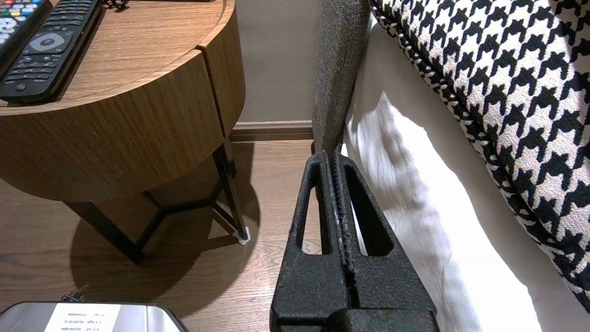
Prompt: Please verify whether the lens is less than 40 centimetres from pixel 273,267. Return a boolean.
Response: false

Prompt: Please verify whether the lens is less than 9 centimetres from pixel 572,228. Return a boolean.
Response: false

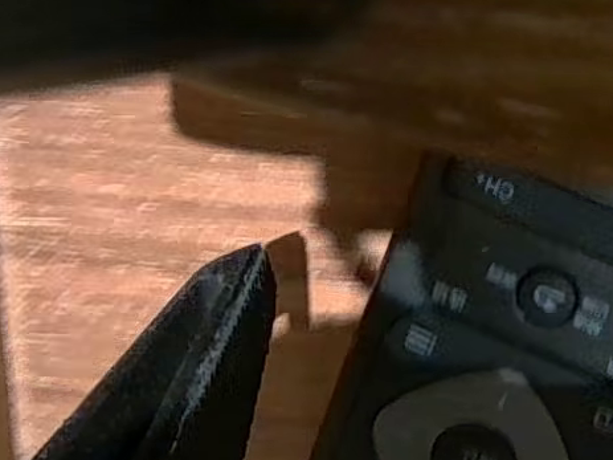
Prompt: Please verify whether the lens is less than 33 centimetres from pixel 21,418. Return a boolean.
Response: true

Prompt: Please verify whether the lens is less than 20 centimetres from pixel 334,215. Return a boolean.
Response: true

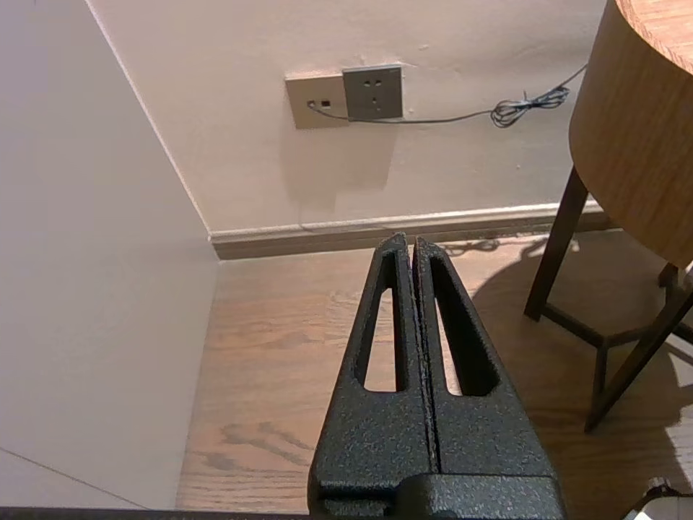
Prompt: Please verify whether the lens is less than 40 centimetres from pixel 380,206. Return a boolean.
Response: false

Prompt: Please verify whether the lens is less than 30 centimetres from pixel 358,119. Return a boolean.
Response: false

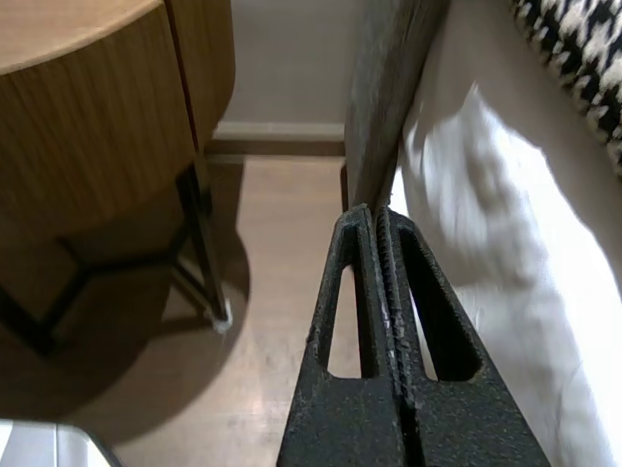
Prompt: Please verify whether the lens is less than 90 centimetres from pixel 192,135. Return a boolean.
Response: true

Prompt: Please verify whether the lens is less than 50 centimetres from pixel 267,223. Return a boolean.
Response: false

